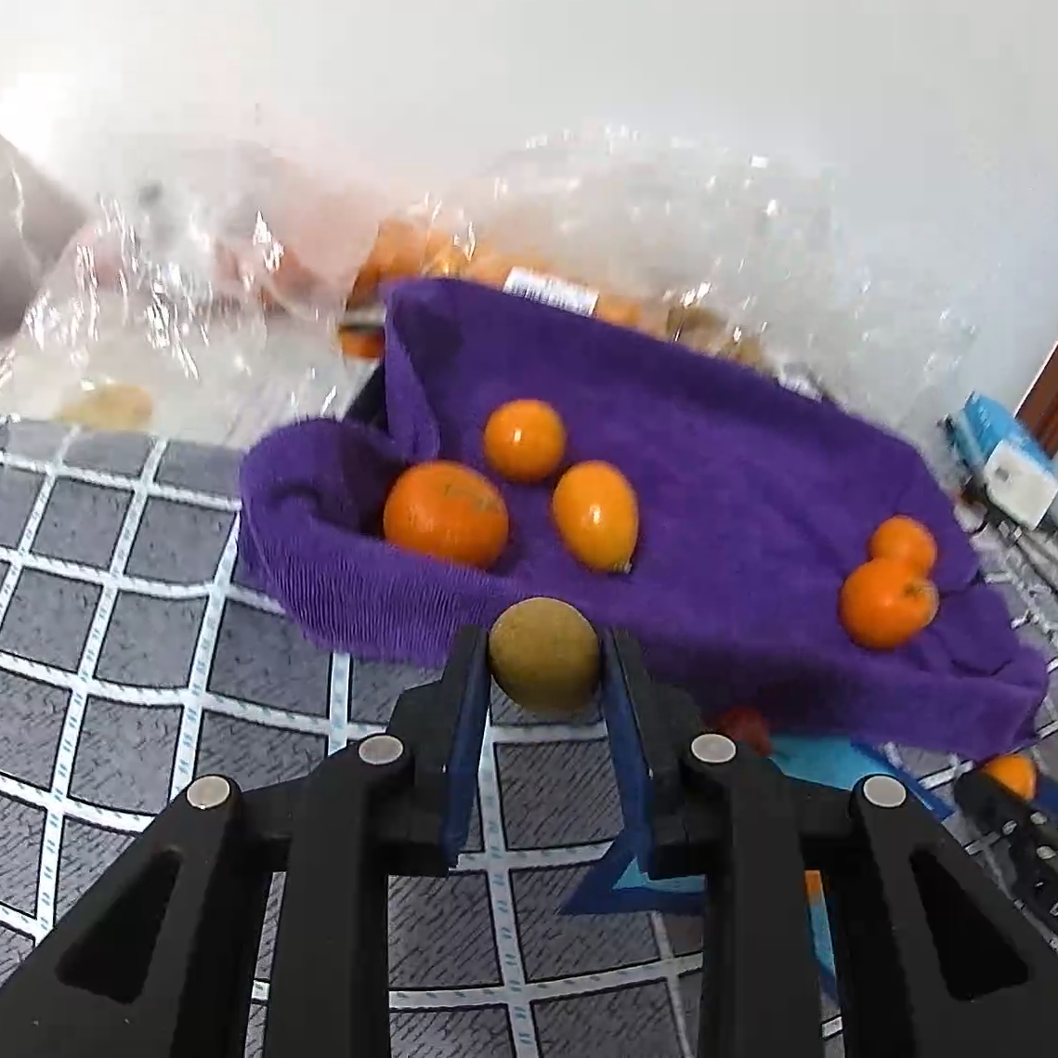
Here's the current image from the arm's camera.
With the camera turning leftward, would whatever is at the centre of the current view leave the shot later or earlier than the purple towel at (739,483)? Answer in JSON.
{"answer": "later"}
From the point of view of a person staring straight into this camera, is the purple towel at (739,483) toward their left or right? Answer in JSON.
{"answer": "left"}
